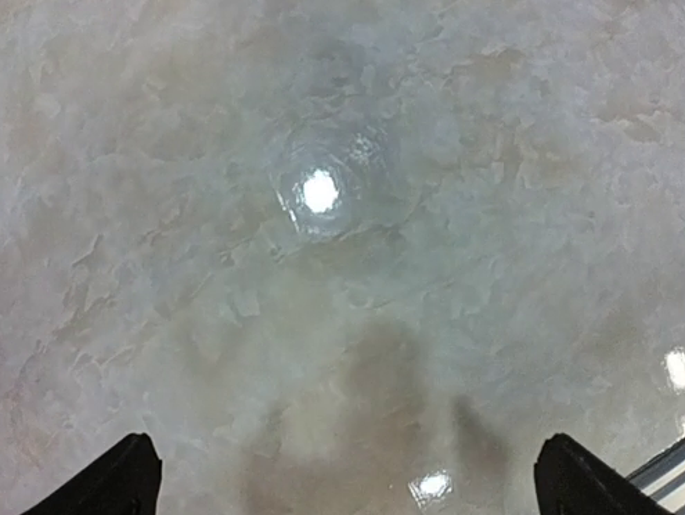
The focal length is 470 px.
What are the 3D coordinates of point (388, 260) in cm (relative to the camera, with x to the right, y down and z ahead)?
(2.4, 0.2, 25.0)

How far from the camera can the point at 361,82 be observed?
0.831ft

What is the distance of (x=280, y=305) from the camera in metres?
0.250

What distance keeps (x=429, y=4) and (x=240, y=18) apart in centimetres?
11.6

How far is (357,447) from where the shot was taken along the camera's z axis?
247mm

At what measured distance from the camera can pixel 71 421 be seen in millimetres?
249

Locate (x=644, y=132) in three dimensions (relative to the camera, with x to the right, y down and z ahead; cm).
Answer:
(19.3, -7.7, 25.1)

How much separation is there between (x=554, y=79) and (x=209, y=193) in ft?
0.705

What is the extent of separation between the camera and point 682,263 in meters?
0.248

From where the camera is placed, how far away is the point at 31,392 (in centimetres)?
25.0

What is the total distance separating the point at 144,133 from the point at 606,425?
0.329m

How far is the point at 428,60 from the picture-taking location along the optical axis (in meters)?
0.253

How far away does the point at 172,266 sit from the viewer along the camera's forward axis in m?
0.251

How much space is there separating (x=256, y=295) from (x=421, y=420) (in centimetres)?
11.3

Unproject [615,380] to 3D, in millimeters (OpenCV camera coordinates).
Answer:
(164, 76, 247)

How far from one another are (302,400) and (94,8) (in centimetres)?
28.4

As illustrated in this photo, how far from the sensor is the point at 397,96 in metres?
0.253

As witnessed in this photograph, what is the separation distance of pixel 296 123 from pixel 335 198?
47 millimetres
